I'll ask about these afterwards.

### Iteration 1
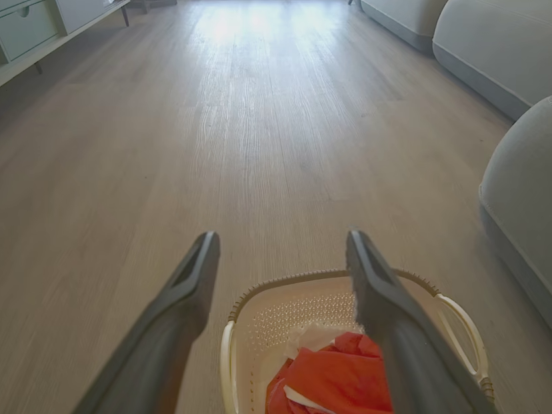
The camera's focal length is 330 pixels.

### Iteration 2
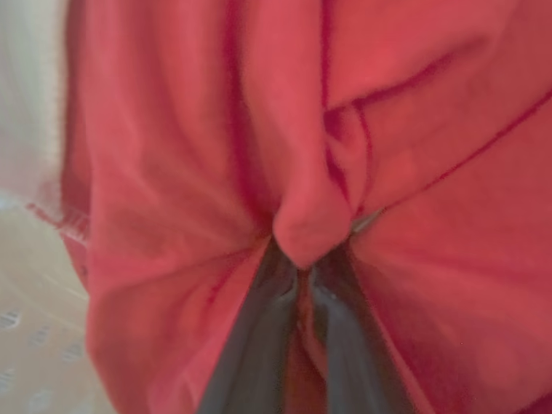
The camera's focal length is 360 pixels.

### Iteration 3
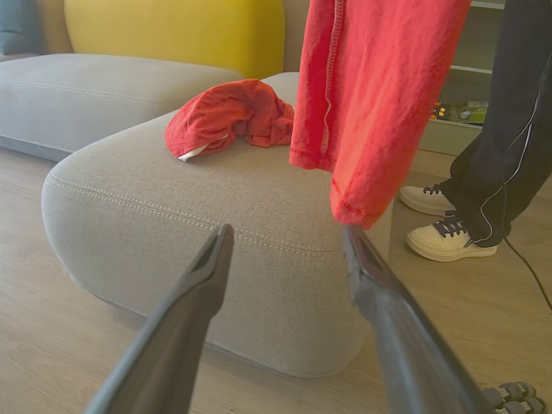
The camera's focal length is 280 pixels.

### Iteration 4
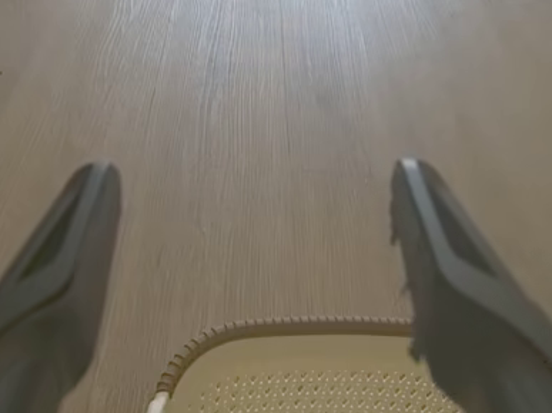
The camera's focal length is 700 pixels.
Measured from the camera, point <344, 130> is 94.2 cm away.
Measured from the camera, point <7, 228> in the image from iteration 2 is 12.4 cm away.
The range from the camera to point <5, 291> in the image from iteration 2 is 13.0 cm.
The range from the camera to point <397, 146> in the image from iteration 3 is 15.3 cm.
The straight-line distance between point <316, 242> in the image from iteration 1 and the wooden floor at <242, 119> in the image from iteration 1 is 64.6 cm.
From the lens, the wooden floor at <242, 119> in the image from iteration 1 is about 119.4 cm away.
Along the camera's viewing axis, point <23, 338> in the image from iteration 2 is 13.5 cm out.
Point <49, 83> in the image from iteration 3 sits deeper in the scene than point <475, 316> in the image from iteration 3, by 29.8 cm.
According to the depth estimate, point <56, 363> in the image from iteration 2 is 14.0 cm from the camera.
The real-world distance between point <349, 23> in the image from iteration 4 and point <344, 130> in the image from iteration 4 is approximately 30.3 cm.
